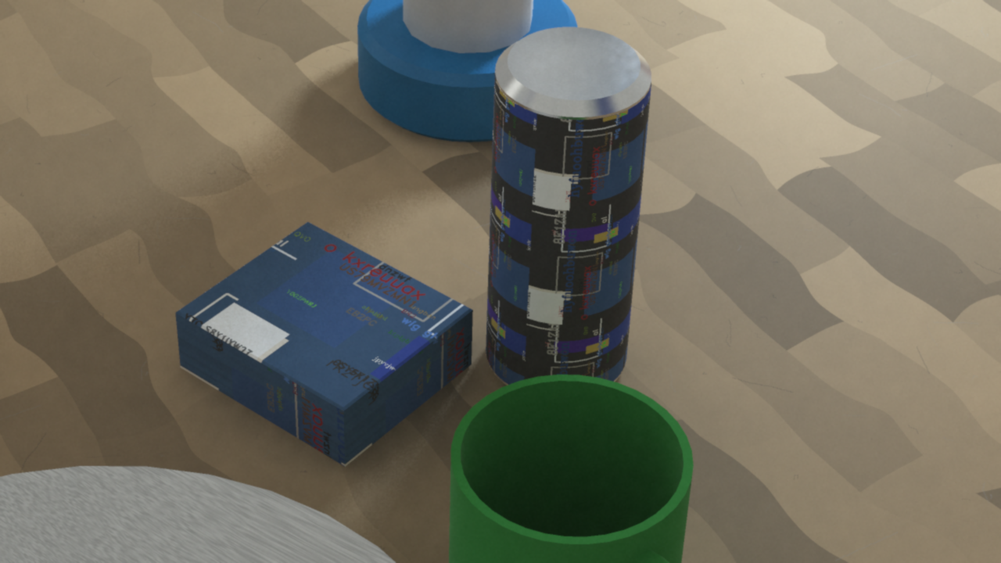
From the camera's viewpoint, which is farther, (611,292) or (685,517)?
(611,292)

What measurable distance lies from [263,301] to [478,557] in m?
0.175

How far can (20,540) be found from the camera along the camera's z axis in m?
0.677

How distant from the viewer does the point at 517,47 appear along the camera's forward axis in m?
0.697

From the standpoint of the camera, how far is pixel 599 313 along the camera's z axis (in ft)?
2.396

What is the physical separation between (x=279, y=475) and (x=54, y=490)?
0.264ft

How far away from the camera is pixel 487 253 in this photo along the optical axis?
825mm

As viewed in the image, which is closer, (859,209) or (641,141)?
(641,141)

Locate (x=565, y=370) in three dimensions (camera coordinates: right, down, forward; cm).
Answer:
(2.4, 3.2, 74.3)

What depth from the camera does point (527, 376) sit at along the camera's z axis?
748 mm

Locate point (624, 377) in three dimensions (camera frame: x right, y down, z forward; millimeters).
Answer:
(47, 36, 769)

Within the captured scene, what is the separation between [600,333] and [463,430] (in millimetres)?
118

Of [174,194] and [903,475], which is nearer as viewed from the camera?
[903,475]

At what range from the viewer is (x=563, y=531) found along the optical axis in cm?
69.4

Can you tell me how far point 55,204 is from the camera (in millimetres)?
842

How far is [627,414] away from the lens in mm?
652

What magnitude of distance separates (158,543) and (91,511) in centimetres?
2.6
